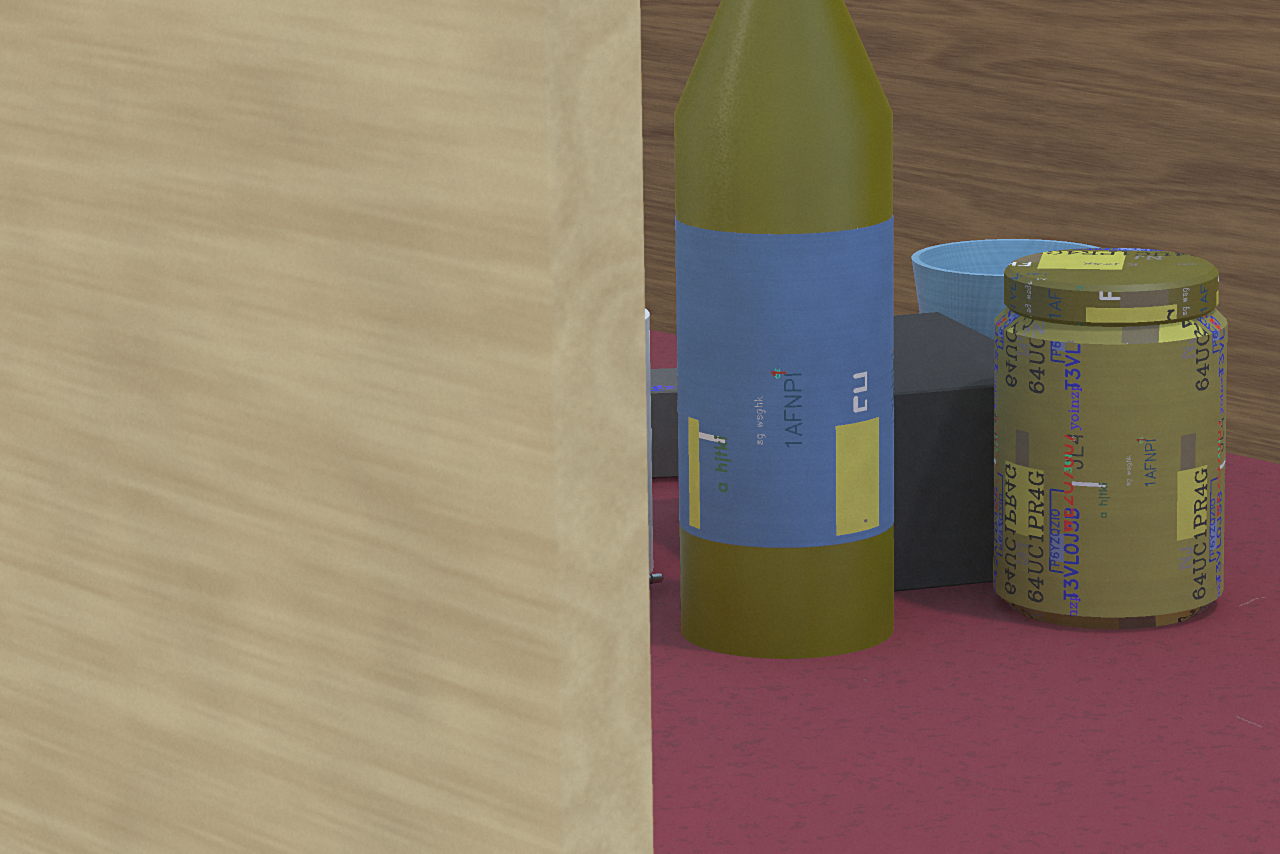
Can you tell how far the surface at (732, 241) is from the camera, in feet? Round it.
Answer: roughly 5 ft
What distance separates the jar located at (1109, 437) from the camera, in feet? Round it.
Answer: roughly 5 ft
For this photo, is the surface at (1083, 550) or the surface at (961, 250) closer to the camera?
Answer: the surface at (1083, 550)
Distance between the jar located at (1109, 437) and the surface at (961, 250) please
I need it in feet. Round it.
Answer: roughly 1 ft
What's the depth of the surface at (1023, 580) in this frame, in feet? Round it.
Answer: roughly 5 ft
